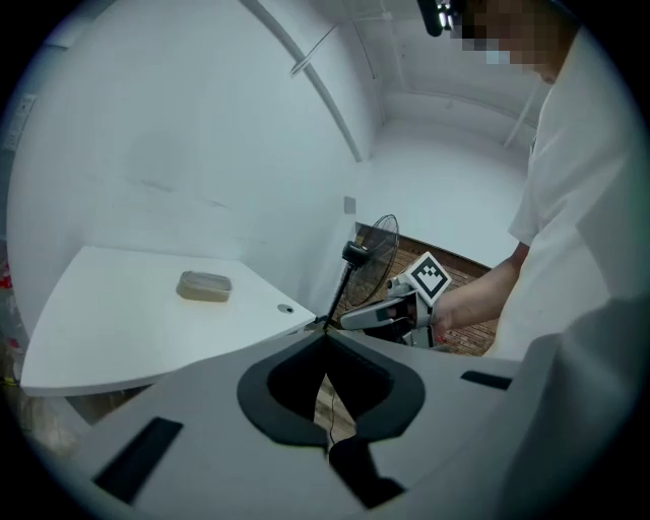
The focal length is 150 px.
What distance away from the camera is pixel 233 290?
53.8cm

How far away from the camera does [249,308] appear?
48.2 cm

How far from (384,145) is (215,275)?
7.915ft

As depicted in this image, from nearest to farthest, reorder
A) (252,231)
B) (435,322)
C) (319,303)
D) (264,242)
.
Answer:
(435,322)
(252,231)
(264,242)
(319,303)

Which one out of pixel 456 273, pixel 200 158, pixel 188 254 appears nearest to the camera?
pixel 200 158

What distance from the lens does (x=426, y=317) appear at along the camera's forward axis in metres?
0.20

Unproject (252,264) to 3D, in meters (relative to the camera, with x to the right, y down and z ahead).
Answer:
(-0.504, 0.037, 1.005)

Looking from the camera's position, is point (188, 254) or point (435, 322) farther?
point (188, 254)

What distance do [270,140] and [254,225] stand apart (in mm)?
542

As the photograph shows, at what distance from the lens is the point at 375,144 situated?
6.027 ft

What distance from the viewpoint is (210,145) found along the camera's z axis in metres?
0.52

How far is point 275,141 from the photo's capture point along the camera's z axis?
2.603ft

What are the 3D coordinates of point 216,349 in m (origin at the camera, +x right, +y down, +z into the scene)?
(-0.242, 0.204, 0.272)

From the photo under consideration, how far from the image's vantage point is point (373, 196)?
1821mm

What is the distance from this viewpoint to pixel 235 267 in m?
0.76

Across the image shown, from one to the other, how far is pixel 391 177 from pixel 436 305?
1.97m

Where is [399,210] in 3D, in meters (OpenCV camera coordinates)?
(0.874, -0.569, 1.649)

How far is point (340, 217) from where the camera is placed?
186.1cm

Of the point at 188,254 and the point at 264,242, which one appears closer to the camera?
the point at 188,254

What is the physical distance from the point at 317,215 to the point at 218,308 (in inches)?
47.92

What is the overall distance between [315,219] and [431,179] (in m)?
1.43

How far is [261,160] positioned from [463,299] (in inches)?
41.90

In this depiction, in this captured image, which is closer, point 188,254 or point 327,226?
point 188,254
